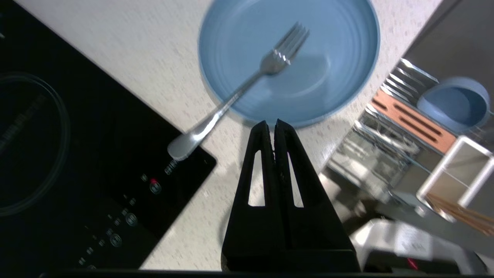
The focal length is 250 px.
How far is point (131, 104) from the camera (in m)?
0.312
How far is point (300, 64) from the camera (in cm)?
29.0
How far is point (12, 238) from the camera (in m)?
0.308
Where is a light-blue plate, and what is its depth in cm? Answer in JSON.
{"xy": [319, 67], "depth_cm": 28.6}
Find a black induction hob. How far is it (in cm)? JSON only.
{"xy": [77, 162], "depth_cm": 31.0}
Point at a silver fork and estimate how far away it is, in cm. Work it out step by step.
Position in the image: (247, 87)
Edges: (172, 158), (307, 29)
Size in pixels = √((307 - 172)² + (158 - 29)²) = 187 px
Actual size ≈ 21.3 cm
Distance from the camera = focal length · actual size / size in pixels = 250 · 21.3 / 187 = 28.5 cm
